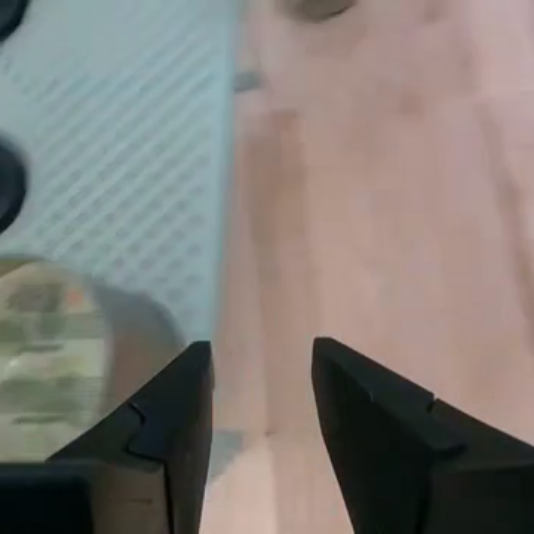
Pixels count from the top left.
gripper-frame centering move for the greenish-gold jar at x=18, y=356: Left by 7.6 cm / down by 2.6 cm
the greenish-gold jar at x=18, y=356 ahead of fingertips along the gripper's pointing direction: 4.4 cm
